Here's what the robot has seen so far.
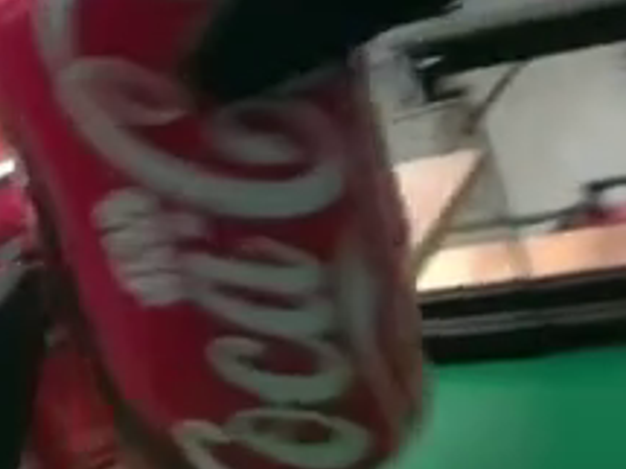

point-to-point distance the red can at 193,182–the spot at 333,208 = 2.4 cm.
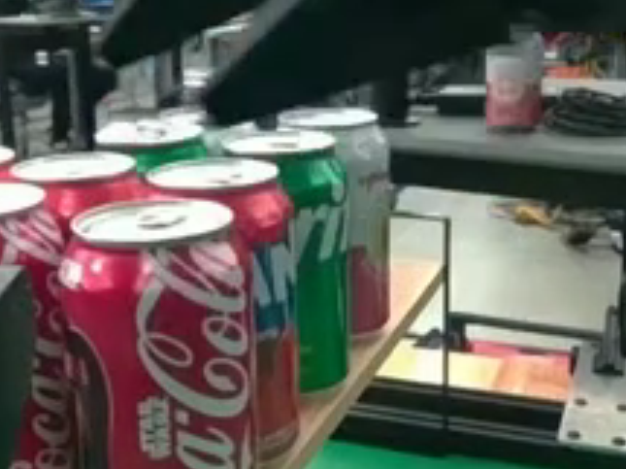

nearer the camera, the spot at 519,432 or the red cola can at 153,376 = The red cola can at 153,376.
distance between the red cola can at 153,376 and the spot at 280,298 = 8.5 cm.
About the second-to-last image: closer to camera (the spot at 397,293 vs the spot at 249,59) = The spot at 249,59.
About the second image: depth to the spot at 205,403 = 31.8 cm.
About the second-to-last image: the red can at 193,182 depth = 14.6 cm.
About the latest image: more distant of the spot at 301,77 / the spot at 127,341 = The spot at 127,341.
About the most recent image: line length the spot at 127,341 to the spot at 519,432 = 46.5 cm.
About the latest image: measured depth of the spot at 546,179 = 103.3 cm.
